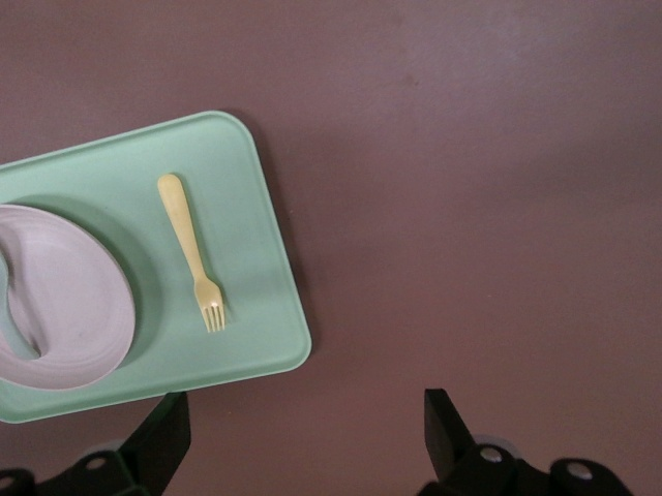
Prompt: How much more must the gripper move forward for its fingers to be level with the fork at (171,190)?
[A] 21.3 centimeters
[B] 7.2 centimeters
[C] 12.4 centimeters
Response: A

Prompt: What move in the plane at right angles to the fingers makes the tool tip face the tray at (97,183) head-on?
[A] left by 20.4 centimeters and up by 9.7 centimeters
[B] left by 20.4 centimeters and down by 9.7 centimeters
[C] right by 20.4 centimeters and down by 9.7 centimeters
[D] right by 20.4 centimeters and up by 9.7 centimeters
Response: A

Prompt: What vertical jog, in the gripper frame, puts the fingertips in line with the fork at (171,190)?
[A] up by 9.0 centimeters
[B] down by 9.0 centimeters
Response: A

Prompt: Let me know the depth of the plate at (69,291).
[A] 39.9 centimeters
[B] 24.5 centimeters
[C] 65.0 centimeters
[D] 15.1 centimeters
Response: A

Prompt: Which way should the end effector shift to line up with the plate at (69,291), left or right?
[A] left
[B] right
Response: A

Prompt: What lateral offset do the fingertips have to make up to be aligned with the spoon?
[A] left by 31.0 centimeters
[B] right by 31.0 centimeters
Response: A

Prompt: The fork at (171,190) left of the gripper?
[A] Yes
[B] No
Response: A

